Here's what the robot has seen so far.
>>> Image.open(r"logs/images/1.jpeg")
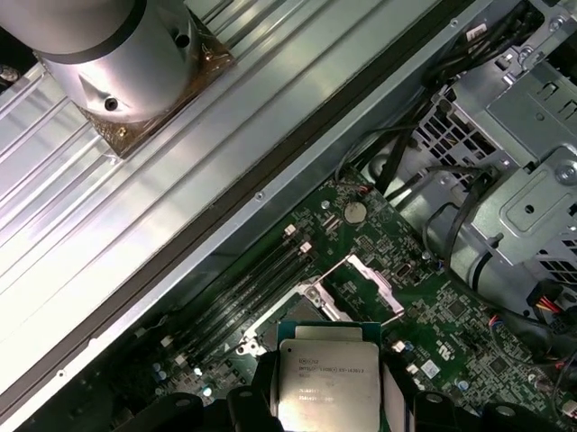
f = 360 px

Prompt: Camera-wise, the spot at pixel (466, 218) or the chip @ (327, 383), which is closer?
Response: The chip @ (327, 383).

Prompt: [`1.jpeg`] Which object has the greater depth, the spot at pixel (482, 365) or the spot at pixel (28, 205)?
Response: The spot at pixel (28, 205).

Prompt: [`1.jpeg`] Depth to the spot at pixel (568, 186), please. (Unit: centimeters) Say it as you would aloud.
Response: Twenty-four centimetres.

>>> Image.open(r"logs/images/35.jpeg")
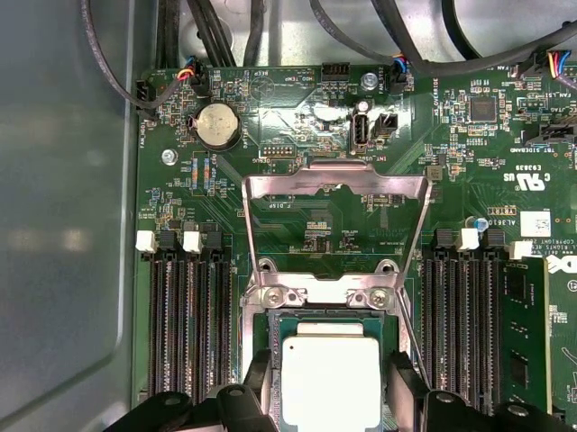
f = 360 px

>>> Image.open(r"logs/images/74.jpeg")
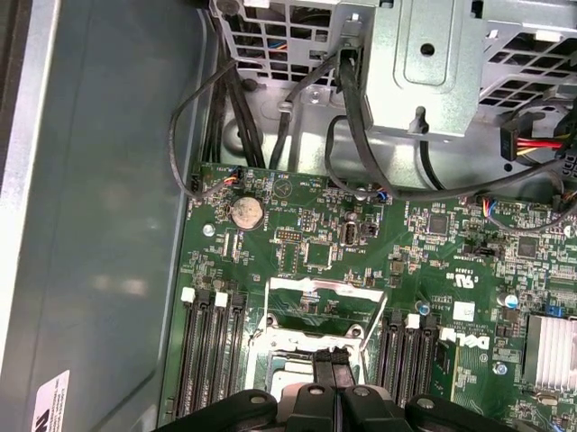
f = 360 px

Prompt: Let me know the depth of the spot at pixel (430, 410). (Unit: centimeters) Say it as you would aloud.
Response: Ten centimetres.

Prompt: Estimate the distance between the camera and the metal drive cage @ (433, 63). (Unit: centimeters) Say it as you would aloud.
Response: Fifteen centimetres.

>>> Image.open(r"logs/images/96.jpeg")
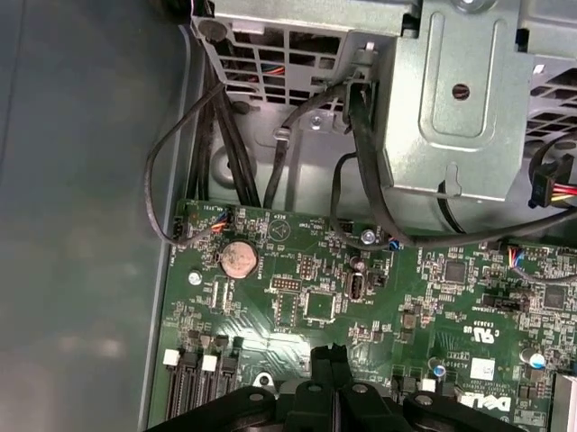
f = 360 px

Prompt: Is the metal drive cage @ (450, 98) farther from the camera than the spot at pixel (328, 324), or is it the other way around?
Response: The spot at pixel (328, 324).

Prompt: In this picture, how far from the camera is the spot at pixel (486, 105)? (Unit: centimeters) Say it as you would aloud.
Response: Twelve centimetres.

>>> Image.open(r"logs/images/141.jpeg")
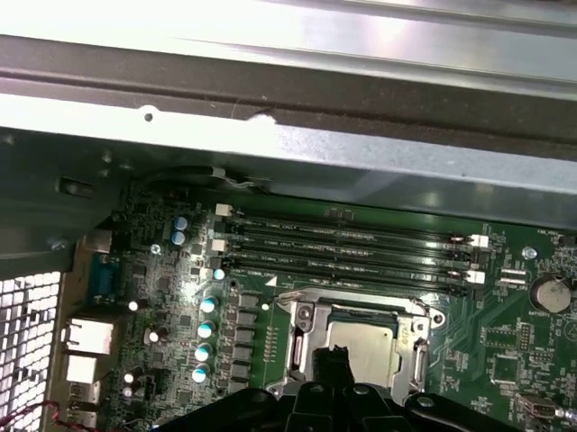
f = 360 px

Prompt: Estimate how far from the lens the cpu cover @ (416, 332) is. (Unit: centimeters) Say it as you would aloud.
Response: Twenty-one centimetres.

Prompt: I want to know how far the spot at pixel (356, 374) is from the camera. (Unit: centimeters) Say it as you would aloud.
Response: Twenty-one centimetres.

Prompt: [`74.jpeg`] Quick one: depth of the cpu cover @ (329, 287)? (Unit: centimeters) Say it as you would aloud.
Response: Twenty-three centimetres.

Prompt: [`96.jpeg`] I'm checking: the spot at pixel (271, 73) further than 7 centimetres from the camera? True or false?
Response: True.

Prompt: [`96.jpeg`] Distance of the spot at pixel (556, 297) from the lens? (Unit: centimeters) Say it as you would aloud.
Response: Twenty centimetres.

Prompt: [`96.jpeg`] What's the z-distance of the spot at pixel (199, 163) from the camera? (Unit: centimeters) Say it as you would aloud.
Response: Twenty-two centimetres.

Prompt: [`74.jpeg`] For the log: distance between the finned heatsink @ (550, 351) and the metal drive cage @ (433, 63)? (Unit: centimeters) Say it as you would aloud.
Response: Nineteen centimetres.

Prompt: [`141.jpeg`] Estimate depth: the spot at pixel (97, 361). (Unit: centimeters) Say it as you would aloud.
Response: Nineteen centimetres.

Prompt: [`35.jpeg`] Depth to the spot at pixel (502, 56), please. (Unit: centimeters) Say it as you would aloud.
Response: Sixteen centimetres.

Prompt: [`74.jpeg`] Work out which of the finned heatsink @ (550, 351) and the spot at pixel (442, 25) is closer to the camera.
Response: The spot at pixel (442, 25).

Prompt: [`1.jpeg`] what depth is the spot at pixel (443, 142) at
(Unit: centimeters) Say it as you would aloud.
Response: Thirty centimetres.

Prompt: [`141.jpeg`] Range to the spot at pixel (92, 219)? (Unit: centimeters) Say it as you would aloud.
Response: Sixteen centimetres.

